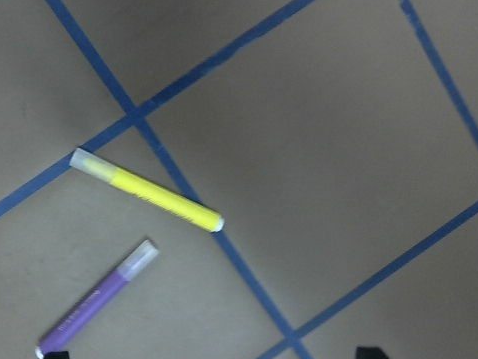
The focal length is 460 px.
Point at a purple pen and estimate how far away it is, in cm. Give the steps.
Pixel: (96, 302)
Edges: (38, 357), (152, 243)
Size in the image = √((152 − 38)² + (357 − 243)²) = 161 px
Actual size ≈ 13.2 cm
Distance = focal length × actual size ÷ size in the image = 460 × 13.2 ÷ 161 = 37.7 cm
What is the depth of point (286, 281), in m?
0.397
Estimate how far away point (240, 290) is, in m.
0.394
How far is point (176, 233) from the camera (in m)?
0.382
